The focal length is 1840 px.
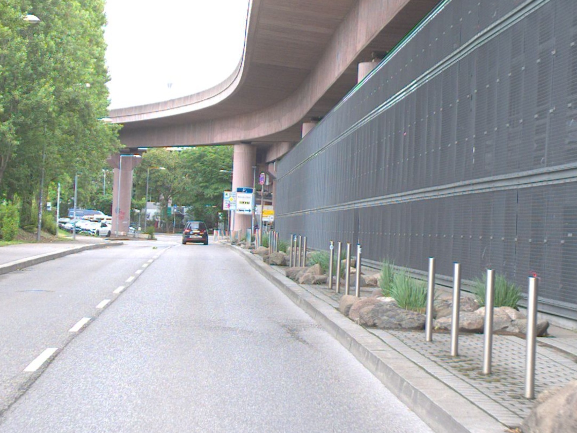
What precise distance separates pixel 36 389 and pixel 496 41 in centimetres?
1897

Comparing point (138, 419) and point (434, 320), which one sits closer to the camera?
point (138, 419)

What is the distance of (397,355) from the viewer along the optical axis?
58.8 ft

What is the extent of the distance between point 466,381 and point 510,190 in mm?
15793

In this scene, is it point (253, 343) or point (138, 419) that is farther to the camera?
point (253, 343)

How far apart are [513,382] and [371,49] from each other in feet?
188

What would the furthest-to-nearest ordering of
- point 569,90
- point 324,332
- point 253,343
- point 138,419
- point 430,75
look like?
1. point 430,75
2. point 569,90
3. point 324,332
4. point 253,343
5. point 138,419

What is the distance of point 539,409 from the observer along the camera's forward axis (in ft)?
44.0

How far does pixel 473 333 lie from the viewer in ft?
71.1

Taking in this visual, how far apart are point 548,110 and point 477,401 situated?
571 inches

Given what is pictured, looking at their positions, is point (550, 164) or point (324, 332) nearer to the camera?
point (324, 332)

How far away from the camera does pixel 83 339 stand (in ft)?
71.5

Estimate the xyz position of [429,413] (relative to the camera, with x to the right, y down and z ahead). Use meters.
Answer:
(1.09, 1.52, 14.32)

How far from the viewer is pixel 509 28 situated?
31649mm

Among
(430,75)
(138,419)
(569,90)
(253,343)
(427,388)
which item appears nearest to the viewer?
(138,419)

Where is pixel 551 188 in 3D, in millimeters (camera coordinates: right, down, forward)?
(3806, -395, 26803)

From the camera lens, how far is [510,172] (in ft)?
101

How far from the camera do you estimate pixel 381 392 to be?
15957 millimetres

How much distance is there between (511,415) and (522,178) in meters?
17.1

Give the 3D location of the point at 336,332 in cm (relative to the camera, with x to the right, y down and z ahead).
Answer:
(61, 146, 2322)

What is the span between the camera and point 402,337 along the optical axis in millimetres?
20262

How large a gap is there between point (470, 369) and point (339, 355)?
3641 millimetres

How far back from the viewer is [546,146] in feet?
89.8
